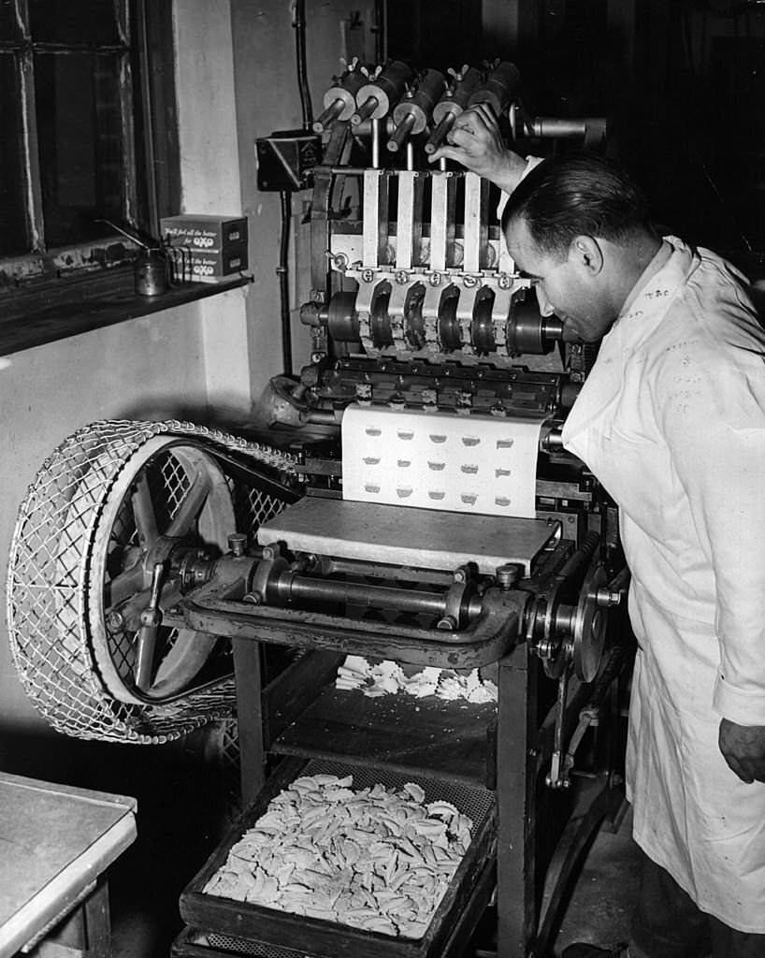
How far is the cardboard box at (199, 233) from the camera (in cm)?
282.8
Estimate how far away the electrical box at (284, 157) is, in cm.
279.7
